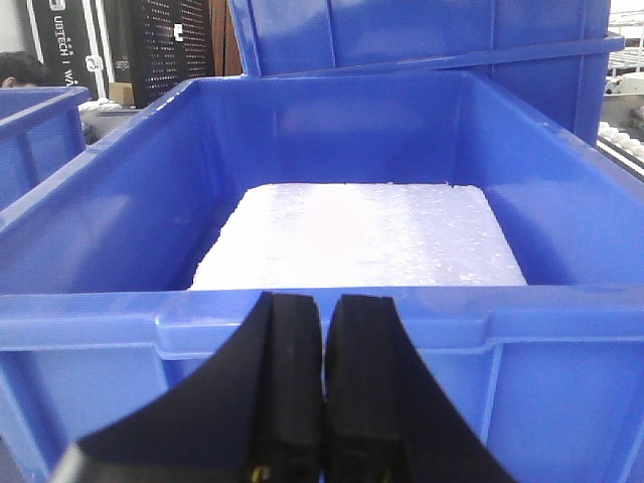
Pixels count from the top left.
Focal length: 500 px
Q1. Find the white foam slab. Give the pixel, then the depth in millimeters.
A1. (361, 235), 418 millimeters

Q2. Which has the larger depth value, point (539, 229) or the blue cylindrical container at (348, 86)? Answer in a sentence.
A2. I don't see a blue cylindrical container.

